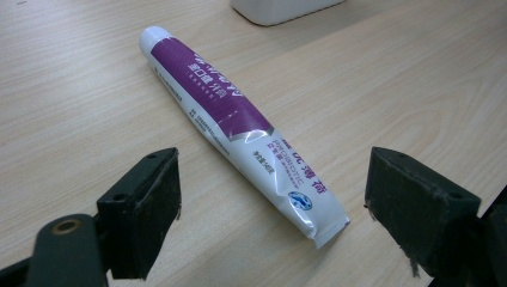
- width of the toothpaste in scene: 3.3 cm
